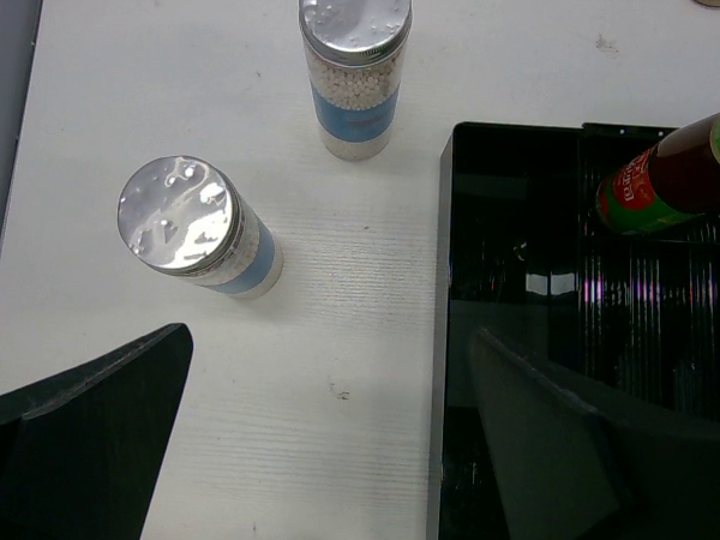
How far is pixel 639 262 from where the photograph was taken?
1.176 feet

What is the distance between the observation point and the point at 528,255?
36.7 centimetres

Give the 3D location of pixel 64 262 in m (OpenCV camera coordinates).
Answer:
(-0.237, -0.006, 0.366)

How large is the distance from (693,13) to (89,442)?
515 mm

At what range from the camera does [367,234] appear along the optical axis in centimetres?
37.0

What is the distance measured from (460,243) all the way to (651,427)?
306 millimetres

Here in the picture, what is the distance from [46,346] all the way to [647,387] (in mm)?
460

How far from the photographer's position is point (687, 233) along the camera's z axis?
14.25 inches

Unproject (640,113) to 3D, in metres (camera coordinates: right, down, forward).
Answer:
(0.228, -0.127, 0.386)

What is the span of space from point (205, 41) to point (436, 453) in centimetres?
37.3

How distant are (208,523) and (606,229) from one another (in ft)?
1.204

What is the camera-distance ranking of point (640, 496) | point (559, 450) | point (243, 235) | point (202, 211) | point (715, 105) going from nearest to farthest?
point (640, 496) → point (559, 450) → point (202, 211) → point (243, 235) → point (715, 105)

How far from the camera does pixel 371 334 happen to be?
1.177 feet

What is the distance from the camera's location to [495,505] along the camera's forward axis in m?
0.336

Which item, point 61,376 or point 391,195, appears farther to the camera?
point 391,195

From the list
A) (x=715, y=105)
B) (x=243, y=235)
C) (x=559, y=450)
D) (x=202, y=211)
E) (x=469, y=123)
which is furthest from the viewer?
(x=715, y=105)

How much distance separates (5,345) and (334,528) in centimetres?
29.2

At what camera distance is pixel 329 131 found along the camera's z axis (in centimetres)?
33.6

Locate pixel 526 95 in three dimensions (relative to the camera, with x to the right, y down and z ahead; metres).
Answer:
(0.136, -0.143, 0.388)

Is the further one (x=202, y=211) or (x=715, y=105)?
(x=715, y=105)

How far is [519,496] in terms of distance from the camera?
0.108 m

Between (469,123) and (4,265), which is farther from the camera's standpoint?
(4,265)

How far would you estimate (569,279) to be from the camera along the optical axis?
0.356 metres
